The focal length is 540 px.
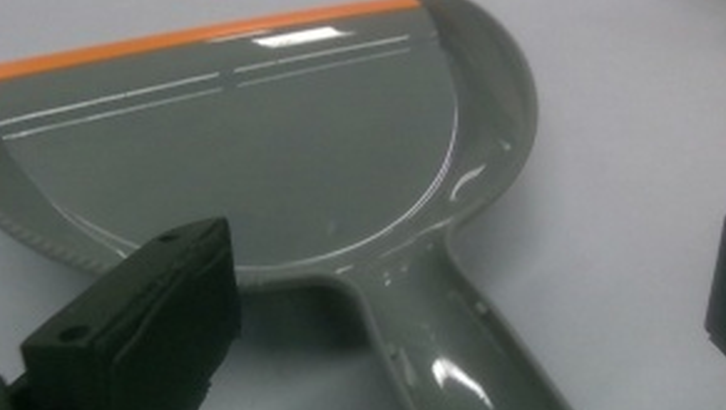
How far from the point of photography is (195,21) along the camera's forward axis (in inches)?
9.41

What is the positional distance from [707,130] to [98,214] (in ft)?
0.754

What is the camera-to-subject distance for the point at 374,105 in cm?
20.8

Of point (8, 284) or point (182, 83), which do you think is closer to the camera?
point (8, 284)

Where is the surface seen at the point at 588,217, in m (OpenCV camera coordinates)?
(0.078, 0.004, 0.180)

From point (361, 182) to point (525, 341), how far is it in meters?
0.074

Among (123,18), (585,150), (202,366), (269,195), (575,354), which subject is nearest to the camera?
(202,366)

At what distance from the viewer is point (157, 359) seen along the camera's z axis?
7.1 centimetres

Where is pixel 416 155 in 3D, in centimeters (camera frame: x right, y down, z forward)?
(2.0, -1.8, 19.5)

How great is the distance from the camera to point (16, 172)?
177 mm

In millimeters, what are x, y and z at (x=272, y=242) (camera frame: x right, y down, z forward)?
(-26, 11, 165)

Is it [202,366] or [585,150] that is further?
[585,150]

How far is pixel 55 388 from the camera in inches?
2.43

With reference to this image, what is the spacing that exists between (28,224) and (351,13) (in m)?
0.149

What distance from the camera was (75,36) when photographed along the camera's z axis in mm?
227

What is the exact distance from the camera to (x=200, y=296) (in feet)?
0.267

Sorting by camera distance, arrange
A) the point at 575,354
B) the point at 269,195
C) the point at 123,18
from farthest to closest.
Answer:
the point at 123,18, the point at 269,195, the point at 575,354

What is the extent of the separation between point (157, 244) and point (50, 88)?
0.142 m

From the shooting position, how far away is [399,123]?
204mm

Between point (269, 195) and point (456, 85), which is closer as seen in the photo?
point (269, 195)

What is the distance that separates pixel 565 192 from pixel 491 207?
0.099 ft

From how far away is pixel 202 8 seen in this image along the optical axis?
24.5 cm

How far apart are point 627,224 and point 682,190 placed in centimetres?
3.2
